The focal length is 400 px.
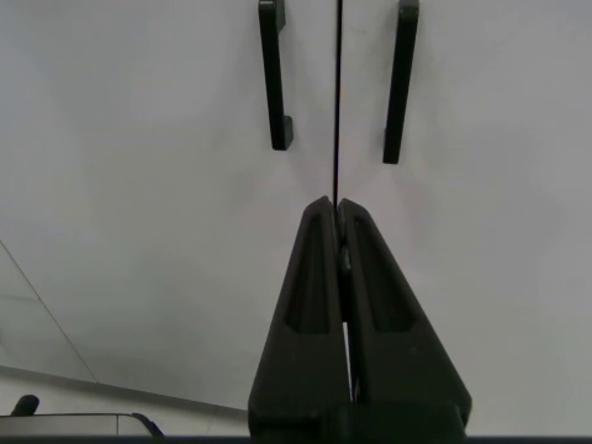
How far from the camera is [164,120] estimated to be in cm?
31.4

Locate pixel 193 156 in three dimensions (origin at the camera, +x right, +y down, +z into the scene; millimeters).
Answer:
(-85, -54, 332)

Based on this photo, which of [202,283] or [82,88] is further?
[202,283]

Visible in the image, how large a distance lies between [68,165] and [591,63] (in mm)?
408

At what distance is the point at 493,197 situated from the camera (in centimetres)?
30.6

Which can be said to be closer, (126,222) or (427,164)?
(427,164)

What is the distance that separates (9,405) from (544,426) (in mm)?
855

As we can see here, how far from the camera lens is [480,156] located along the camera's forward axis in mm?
285

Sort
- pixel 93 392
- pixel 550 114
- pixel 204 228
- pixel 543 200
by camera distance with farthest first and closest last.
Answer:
pixel 93 392, pixel 204 228, pixel 543 200, pixel 550 114

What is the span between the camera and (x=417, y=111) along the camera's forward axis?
273mm

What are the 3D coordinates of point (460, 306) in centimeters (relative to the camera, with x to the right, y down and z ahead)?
(16.2, 8.4, 38.9)

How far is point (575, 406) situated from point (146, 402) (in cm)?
64.4

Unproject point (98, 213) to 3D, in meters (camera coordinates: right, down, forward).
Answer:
(-0.197, -0.008, 0.402)

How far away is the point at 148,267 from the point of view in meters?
0.442

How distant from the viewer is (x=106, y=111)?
319mm

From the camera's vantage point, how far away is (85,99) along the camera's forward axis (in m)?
0.315

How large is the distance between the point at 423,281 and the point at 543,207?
0.404 feet

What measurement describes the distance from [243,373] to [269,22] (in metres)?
0.461

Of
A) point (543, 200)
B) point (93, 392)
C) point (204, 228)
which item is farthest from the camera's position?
point (93, 392)

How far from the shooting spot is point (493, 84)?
9.89 inches

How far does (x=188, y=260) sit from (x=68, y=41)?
0.731 feet

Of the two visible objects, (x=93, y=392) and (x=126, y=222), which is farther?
(x=93, y=392)

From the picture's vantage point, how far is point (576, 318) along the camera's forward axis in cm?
37.2
